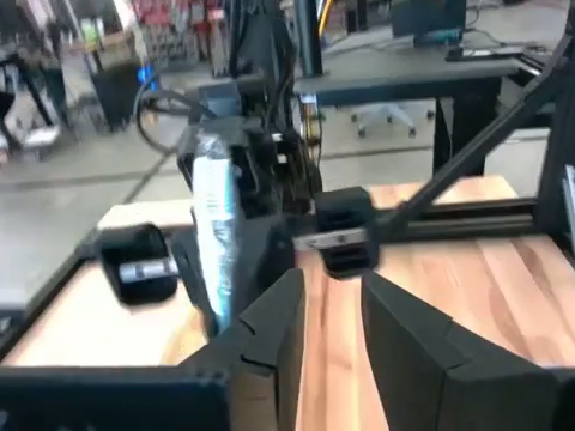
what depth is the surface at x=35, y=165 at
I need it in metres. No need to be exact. 3.62 m.
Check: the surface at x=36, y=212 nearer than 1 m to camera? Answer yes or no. no
